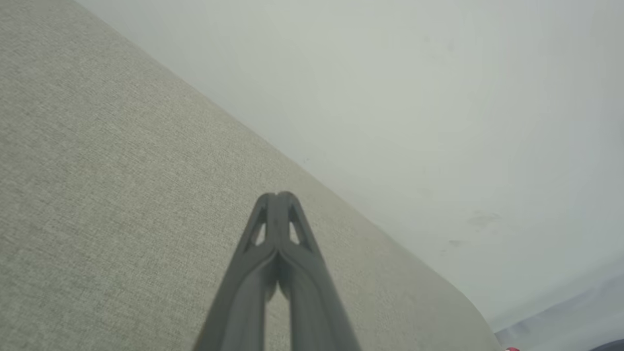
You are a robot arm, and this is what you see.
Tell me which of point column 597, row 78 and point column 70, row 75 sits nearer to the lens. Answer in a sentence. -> That's point column 70, row 75.
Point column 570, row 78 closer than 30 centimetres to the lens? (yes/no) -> No
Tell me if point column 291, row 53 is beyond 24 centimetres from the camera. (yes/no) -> Yes
